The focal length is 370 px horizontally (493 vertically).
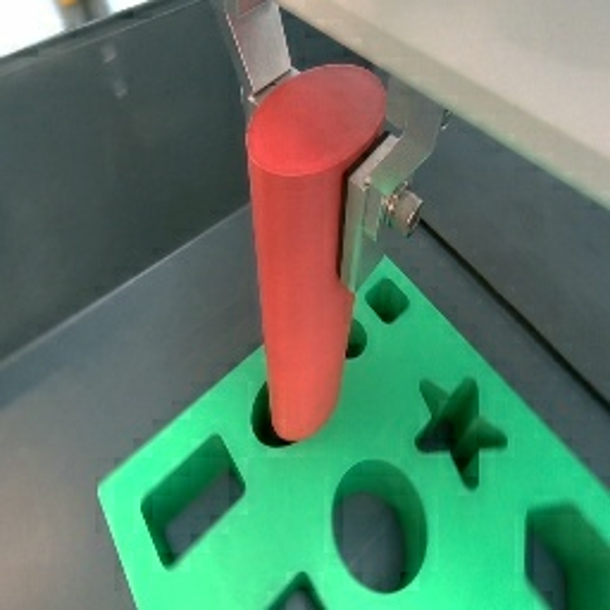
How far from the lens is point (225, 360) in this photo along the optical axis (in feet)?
1.011

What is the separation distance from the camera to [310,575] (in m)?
0.194

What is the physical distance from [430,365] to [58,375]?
0.290 m

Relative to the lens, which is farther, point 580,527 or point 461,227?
point 461,227

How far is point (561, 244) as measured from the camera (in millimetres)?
306

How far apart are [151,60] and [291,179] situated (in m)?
0.235

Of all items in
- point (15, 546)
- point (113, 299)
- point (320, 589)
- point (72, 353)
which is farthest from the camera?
point (113, 299)

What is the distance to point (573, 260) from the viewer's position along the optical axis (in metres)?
0.301

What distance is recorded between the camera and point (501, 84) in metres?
0.069

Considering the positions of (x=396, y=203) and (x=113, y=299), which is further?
(x=113, y=299)

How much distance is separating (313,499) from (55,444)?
20.0cm

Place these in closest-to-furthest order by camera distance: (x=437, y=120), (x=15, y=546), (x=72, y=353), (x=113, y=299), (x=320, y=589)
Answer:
(x=437, y=120)
(x=320, y=589)
(x=15, y=546)
(x=72, y=353)
(x=113, y=299)

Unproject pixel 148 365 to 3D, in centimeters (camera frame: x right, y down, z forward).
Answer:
(-12.3, 3.8, 30.6)

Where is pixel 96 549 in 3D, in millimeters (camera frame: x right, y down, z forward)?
(-133, 121, 243)

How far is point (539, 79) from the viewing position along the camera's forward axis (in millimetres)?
65

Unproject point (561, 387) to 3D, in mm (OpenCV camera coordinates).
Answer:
(214, 50, 299)

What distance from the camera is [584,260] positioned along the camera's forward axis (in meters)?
0.296

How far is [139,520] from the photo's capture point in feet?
0.675

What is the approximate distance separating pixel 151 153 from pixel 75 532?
22.0 centimetres

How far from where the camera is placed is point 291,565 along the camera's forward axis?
0.196m

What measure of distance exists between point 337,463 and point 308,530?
0.033 m

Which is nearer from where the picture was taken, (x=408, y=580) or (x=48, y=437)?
(x=408, y=580)

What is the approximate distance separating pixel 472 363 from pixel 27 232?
33.2cm
